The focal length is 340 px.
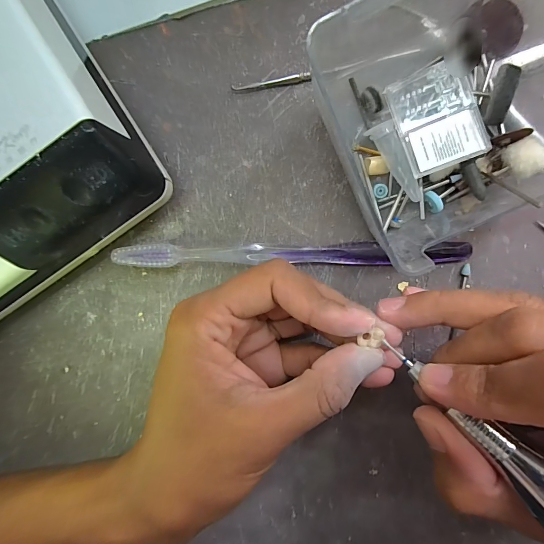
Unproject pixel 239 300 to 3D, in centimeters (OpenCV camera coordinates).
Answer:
(-1.3, 1.1, 14.0)

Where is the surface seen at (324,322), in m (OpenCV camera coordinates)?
(0.021, 0.019, 0.133)

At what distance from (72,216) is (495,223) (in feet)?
0.68

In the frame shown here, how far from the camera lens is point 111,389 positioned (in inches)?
8.29

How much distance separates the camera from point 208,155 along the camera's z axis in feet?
0.65

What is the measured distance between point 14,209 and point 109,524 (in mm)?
134

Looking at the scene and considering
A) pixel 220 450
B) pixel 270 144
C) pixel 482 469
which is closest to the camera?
pixel 482 469

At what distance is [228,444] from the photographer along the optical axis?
133 mm

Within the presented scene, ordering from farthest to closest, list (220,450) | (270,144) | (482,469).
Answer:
(270,144) → (220,450) → (482,469)

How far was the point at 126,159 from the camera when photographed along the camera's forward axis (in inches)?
5.83

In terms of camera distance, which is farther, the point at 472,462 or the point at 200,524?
the point at 200,524

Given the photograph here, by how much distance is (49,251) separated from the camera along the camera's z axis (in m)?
0.17

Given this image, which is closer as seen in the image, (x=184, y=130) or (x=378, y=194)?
(x=378, y=194)

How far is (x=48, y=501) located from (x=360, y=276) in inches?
7.05

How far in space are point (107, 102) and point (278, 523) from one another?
0.24 metres

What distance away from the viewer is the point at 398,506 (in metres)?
0.19

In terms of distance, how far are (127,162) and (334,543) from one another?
0.733ft

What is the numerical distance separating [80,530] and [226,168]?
0.18 meters

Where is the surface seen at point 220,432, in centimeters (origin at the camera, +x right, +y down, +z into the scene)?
(-1.9, 6.0, 13.5)

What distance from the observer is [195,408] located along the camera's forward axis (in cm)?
13.9

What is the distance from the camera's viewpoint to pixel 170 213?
20.3 centimetres

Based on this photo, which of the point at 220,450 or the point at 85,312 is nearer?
the point at 220,450

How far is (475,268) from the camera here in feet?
0.58
